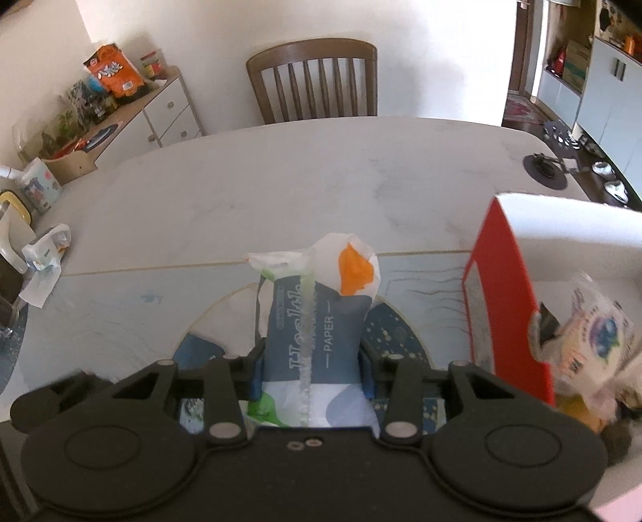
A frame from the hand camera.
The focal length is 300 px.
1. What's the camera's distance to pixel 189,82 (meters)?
Somewhere near 0.939m.
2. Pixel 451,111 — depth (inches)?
That's 38.8in.
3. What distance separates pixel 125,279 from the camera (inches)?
Approximately 13.1in.
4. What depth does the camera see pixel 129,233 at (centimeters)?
38.4cm.
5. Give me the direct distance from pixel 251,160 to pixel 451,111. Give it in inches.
The distance is about 38.8in.
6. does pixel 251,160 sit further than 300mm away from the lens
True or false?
true
